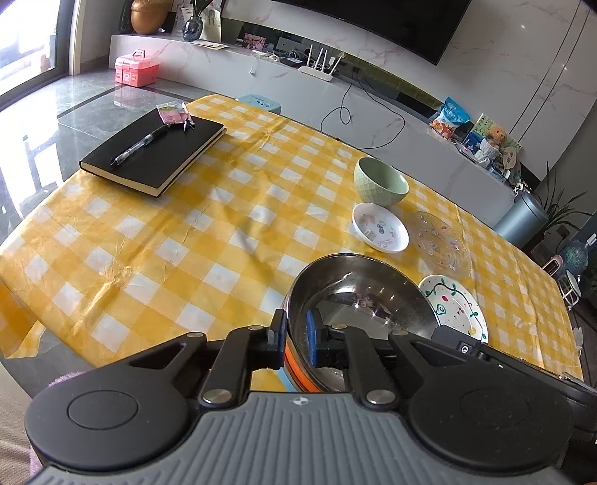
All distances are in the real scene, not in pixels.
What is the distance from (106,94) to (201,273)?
1759 millimetres

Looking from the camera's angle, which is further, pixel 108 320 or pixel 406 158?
pixel 406 158

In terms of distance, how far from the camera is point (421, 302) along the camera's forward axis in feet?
0.66

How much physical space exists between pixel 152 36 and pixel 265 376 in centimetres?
216.0

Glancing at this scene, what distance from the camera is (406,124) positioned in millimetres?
1378

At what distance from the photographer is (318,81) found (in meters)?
1.34

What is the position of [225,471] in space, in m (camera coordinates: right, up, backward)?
(-0.013, -0.039, -0.036)

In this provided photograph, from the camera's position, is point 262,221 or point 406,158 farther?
point 406,158

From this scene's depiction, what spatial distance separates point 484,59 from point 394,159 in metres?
0.93

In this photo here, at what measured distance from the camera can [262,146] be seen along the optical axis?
1.532 ft

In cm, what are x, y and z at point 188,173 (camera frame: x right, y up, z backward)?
(-15.6, 10.7, -36.0)

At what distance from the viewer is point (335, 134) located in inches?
60.29

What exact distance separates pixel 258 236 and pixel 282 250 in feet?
0.11

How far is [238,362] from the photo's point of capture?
7.6cm

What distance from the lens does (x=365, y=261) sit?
0.20 meters

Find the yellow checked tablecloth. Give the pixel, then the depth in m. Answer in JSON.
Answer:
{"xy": [149, 243], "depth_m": 0.271}

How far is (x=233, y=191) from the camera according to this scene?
0.37m

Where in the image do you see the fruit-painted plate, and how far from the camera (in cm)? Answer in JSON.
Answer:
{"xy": [452, 305], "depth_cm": 35.9}

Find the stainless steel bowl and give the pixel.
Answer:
[359,298]

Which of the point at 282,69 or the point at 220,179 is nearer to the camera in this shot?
the point at 220,179
